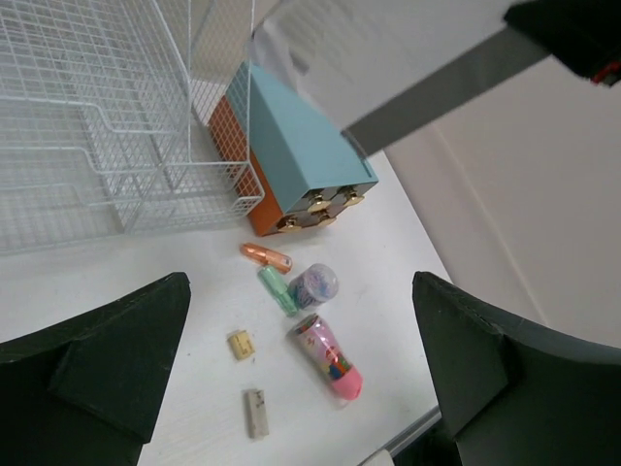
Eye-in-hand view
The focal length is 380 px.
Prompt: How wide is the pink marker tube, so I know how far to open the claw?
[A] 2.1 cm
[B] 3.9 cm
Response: B

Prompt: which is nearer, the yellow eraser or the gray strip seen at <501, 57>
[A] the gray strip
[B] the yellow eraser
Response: A

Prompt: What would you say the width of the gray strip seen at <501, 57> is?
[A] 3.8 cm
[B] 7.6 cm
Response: A

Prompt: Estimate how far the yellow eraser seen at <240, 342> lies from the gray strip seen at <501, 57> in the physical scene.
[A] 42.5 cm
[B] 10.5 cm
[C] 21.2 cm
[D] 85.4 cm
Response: A

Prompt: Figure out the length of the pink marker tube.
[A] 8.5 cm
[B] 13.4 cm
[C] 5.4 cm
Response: B

